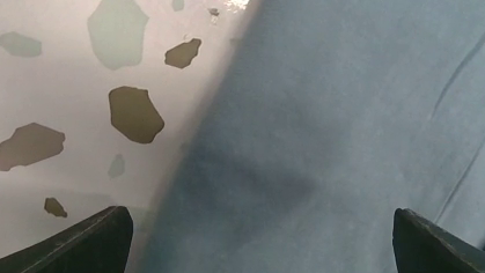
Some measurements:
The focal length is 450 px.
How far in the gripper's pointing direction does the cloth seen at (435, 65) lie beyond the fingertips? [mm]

The cloth seen at (435, 65): 70 mm.

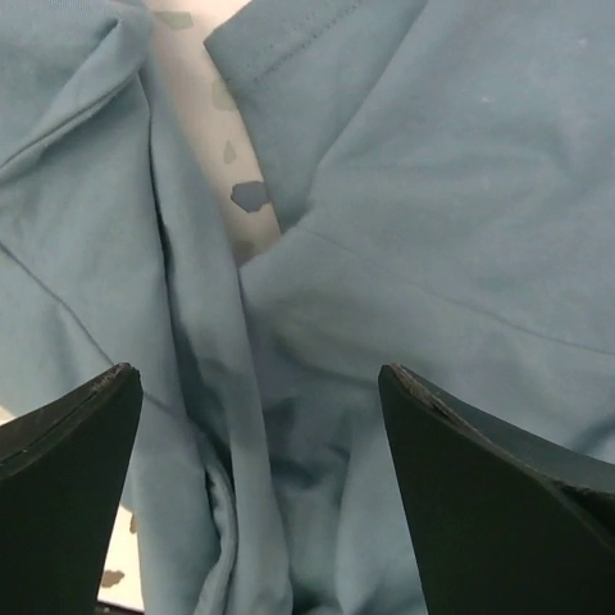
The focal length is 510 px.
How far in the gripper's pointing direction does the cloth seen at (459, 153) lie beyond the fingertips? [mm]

The cloth seen at (459, 153): 80 mm.

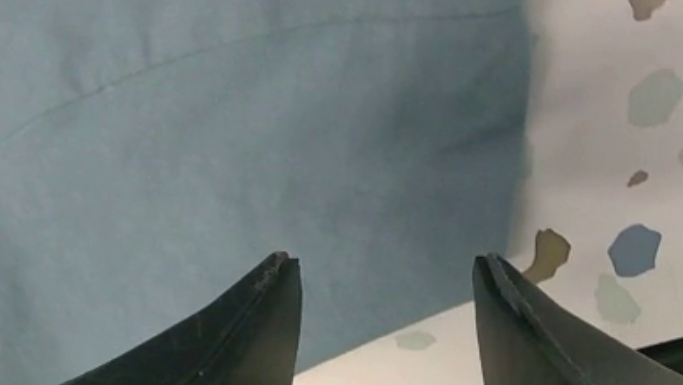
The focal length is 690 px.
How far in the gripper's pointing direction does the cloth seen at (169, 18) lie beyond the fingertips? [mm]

The cloth seen at (169, 18): 52 mm.

